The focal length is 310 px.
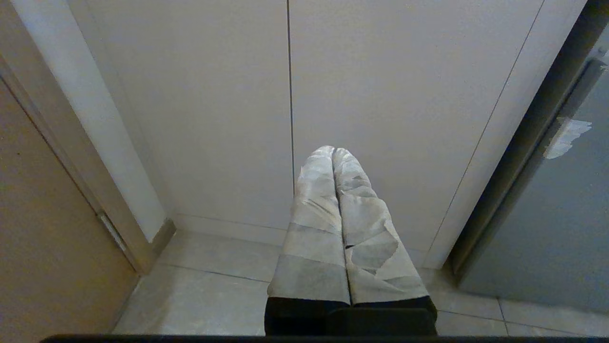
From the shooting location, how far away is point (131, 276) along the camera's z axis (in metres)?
1.192

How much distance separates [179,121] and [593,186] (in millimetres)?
1198

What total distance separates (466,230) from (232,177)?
890 mm

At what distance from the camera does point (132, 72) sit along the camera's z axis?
92.0 centimetres

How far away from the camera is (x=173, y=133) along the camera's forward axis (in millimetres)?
1054

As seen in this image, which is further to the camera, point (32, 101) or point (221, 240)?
point (221, 240)

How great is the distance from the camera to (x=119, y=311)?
1.141 metres

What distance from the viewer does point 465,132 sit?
2.838ft

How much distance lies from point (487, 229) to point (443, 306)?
0.369 meters

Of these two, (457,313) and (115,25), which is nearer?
(115,25)

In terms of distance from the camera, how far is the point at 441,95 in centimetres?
80.2

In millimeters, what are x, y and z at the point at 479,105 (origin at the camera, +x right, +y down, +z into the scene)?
(458, -181, 805)

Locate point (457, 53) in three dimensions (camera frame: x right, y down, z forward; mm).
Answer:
(361, -287, 728)

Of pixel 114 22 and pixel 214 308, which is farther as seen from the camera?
pixel 214 308

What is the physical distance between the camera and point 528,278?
43.01 inches

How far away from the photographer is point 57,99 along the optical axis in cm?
82.2

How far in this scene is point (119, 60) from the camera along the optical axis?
0.903m

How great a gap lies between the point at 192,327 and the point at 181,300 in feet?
0.392

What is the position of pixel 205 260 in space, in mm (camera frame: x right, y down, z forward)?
(-409, 354, 1291)

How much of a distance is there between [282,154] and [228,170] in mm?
229

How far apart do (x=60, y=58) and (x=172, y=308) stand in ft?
2.913
